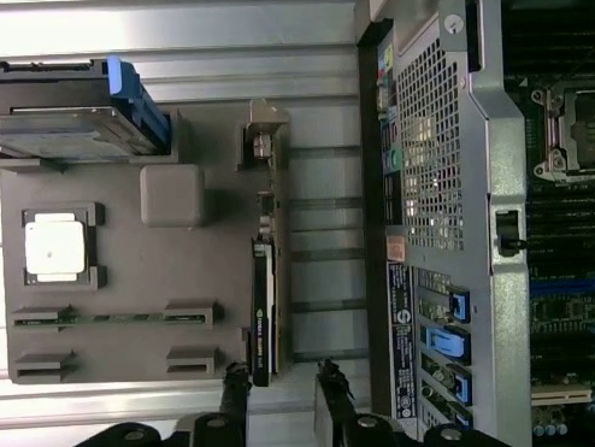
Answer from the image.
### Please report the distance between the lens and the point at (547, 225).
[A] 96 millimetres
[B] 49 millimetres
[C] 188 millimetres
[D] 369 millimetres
D

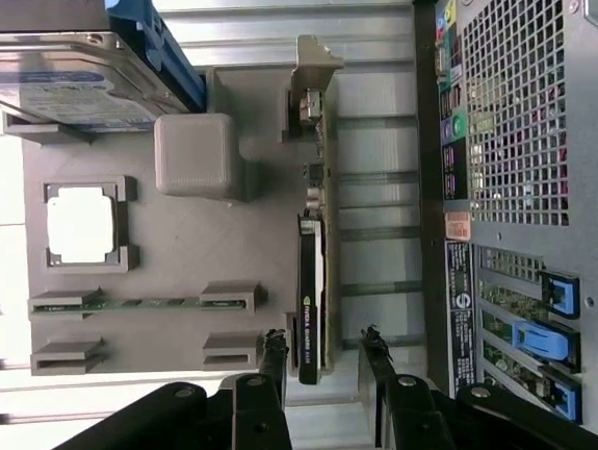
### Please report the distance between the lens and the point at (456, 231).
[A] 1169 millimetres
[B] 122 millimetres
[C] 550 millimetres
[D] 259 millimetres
D

